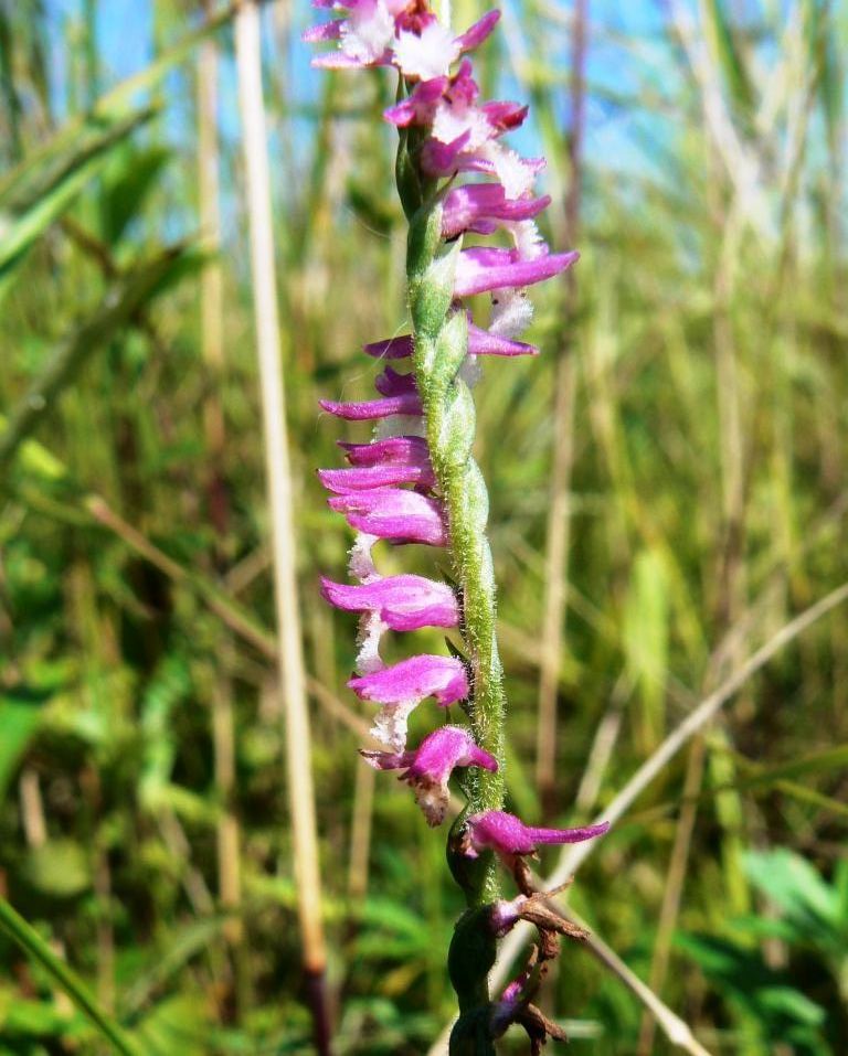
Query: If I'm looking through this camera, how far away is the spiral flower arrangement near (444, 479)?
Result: Approx. 8.0 cm.
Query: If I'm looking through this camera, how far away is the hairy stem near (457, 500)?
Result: Approx. 8.0 cm.
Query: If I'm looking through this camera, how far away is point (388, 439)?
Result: Approx. 8.3 cm.
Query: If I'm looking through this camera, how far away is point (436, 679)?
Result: Approx. 7.9 cm.
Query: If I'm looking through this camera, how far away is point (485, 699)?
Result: Approx. 7.8 cm.
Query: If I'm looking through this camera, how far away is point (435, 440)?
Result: Approx. 8.0 cm.
